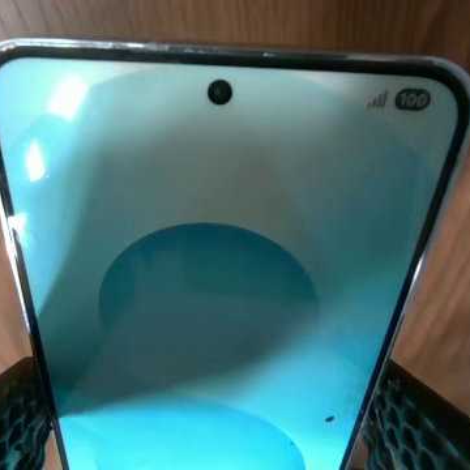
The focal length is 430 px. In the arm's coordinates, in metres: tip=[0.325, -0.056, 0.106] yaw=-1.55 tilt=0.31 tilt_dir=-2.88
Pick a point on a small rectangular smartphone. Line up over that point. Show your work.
Small rectangular smartphone: at (221, 176)
Going straight down, the gripper lands at: (196, 385)
Offset right in the image ~ 0.004 m
Offset up in the image ~ 0.051 m
Image right, in the arm's axes = (cos(yaw), sin(yaw)) = (cos(-1.55), sin(-1.55)) = (0.021, -1.000)
Image up, in the arm's axes = (-sin(yaw), cos(yaw)) = (1.000, 0.021)
Move = offset right * image right + offset up * image up = 0.004 * (0.021, -1.000) + 0.051 * (1.000, 0.021) = (0.051, -0.003) m
New position = tip + move = (0.325, -0.056) + (0.051, -0.003) = (0.376, -0.059) m
Length of the move = sqrt(0.051**2 + (-0.003)**2) = 0.051 m
Lined up already (within 0.02 m)? 0.051 >= 0.02, so no
